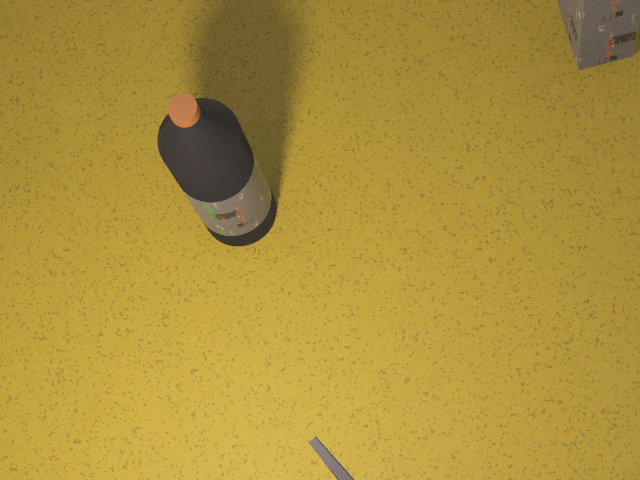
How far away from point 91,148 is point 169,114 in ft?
1.21

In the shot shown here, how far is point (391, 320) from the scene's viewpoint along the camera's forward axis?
1.66 metres

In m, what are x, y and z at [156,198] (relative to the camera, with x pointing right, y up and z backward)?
(-0.195, 0.050, -1.748)

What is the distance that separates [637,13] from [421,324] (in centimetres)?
42.1

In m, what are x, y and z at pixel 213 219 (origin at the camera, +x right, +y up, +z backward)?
(-0.118, 0.023, -1.627)

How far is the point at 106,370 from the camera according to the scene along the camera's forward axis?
1.69 meters

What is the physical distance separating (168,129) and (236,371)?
330 millimetres

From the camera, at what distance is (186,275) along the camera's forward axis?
1.71 metres

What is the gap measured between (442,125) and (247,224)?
10.47 inches

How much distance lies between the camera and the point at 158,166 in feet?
5.78

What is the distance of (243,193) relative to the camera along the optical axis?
158.0 centimetres

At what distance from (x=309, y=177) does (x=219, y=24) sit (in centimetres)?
23.6

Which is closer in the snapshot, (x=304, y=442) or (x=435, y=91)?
(x=304, y=442)

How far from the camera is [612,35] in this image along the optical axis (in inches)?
65.23

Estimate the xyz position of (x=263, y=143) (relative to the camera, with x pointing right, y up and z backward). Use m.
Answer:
(-0.068, 0.116, -1.752)

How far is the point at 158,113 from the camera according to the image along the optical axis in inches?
70.19

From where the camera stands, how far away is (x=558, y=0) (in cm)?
174.7

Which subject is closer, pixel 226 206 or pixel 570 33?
pixel 226 206

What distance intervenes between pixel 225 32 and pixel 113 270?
32.8 centimetres

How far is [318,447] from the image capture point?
120.9 centimetres
